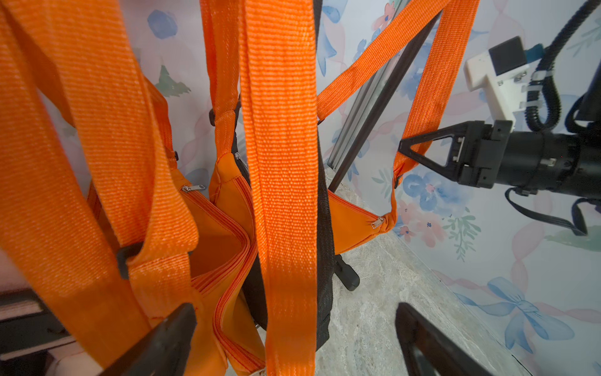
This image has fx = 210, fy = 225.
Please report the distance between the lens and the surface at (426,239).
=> approximately 599 mm
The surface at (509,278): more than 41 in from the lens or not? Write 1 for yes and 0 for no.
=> 0
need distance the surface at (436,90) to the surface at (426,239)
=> approximately 464 mm
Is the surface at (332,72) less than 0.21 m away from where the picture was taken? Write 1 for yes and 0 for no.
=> 0
